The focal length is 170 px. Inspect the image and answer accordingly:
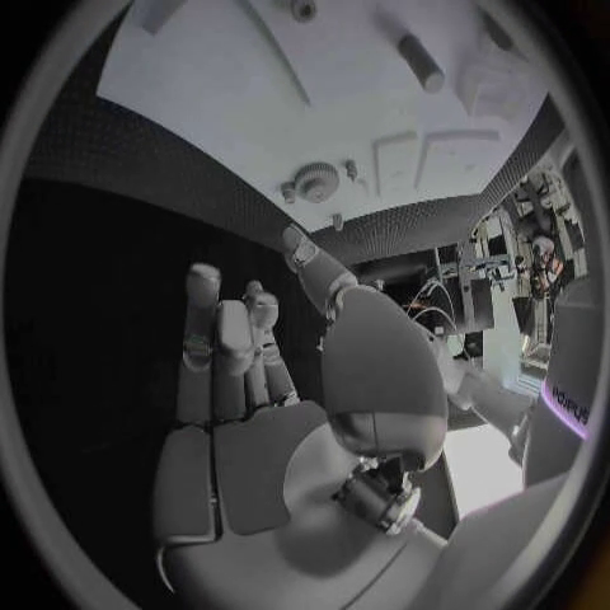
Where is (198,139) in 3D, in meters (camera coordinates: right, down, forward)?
(-0.099, -0.129, 0.117)

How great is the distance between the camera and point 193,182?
17.4 centimetres

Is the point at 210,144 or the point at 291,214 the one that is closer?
the point at 210,144

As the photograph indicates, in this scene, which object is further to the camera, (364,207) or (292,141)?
(364,207)

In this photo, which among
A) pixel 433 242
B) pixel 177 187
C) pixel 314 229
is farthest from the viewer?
pixel 433 242

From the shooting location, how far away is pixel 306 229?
35.9 centimetres

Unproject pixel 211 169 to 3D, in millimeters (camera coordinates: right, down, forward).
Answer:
(-107, -130, 164)

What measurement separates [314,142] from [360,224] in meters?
0.244

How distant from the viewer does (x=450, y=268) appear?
0.893 metres

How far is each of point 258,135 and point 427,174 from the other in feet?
0.780

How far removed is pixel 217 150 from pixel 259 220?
0.166 metres

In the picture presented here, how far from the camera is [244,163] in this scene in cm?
16.5

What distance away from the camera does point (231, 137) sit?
0.424 ft

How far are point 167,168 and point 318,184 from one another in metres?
0.187

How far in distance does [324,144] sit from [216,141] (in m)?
0.114

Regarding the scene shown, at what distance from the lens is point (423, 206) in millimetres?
278

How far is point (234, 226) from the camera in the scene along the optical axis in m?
0.309

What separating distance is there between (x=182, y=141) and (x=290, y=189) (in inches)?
5.58

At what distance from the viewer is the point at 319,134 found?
141 millimetres

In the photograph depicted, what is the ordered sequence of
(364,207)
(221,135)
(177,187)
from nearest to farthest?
(221,135), (177,187), (364,207)

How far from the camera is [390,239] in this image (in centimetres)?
46.7

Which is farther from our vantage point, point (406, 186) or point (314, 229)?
point (314, 229)

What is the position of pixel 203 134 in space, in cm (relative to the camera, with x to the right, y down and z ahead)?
(-9.2, -12.9, 11.5)
